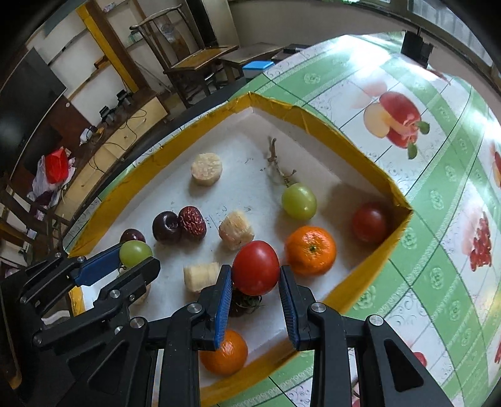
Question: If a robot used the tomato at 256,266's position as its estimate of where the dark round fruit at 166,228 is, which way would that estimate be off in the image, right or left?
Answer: right

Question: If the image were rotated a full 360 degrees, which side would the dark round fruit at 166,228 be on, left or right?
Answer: left

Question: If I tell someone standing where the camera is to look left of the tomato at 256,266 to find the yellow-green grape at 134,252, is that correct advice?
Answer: yes

